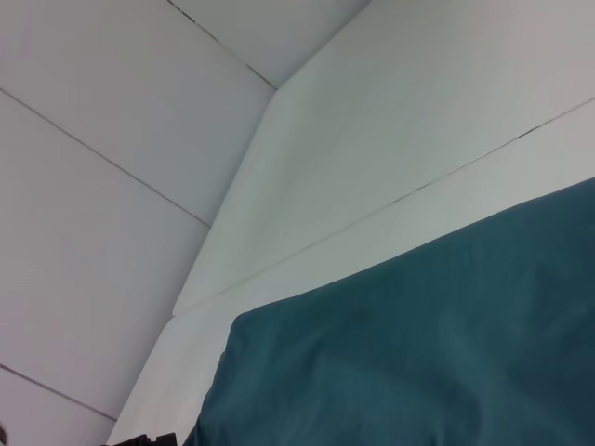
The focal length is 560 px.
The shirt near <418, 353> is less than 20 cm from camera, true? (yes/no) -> no
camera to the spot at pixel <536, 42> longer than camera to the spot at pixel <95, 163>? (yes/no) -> no
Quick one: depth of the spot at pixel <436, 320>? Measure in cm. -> approx. 38.8 cm
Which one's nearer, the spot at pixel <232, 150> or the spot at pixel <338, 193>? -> the spot at pixel <338, 193>
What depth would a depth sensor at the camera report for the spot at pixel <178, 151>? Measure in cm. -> approx. 110.2 cm
